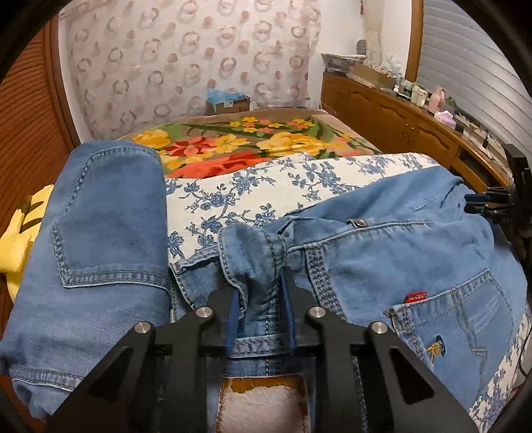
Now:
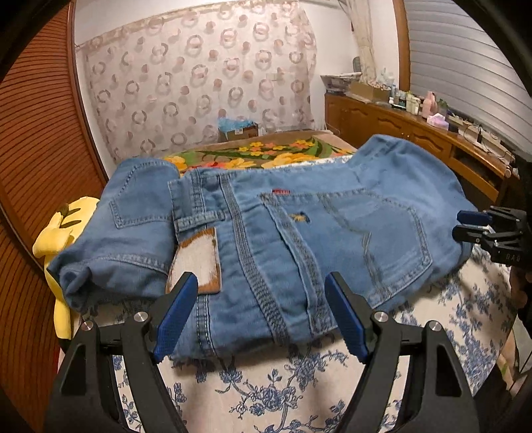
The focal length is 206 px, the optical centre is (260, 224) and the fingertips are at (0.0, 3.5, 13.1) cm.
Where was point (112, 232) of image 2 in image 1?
[59, 293]
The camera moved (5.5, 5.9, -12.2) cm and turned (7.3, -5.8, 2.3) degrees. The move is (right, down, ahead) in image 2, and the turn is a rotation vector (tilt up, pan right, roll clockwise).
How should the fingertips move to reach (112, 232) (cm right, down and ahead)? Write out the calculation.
Same point in image 1: (59, 293)
Lens distortion: too large to triangulate
Estimated depth ~ 20.0 cm
Right of the camera ~ -17.7 cm
Down from the camera ~ 1.0 cm
Offset = (right, down, depth) - fingertips = (-17.7, 1.0, 20.0) - (0.0, 3.5, 13.1) = (-17.7, -2.5, 6.9) cm
If I closed now, would that point be between the fingertips? no
